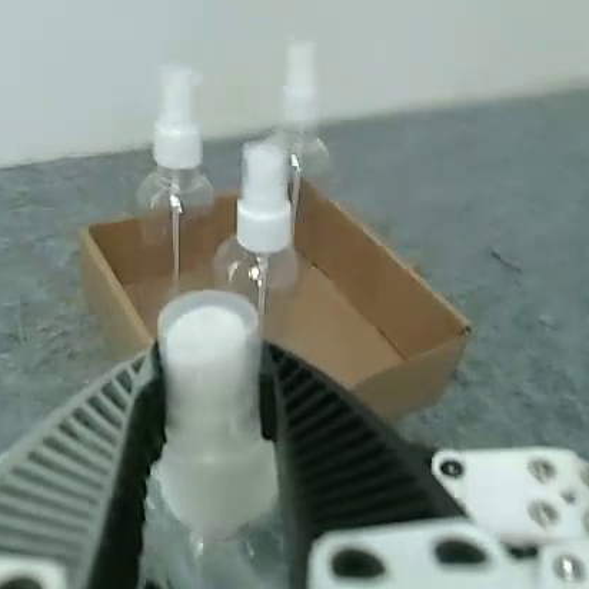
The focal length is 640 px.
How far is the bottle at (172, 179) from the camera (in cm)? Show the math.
True size ≈ 3.2 cm
Edges: (141, 184), (205, 175)
Size in pixels = √((205 − 141)² + (184 − 175)²) = 65 px
Depth = focal length × true size / size in pixels = 640 × 3.2 / 65 = 31.5 cm
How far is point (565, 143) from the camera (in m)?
0.592
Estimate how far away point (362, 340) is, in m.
0.373
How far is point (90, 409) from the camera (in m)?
0.104
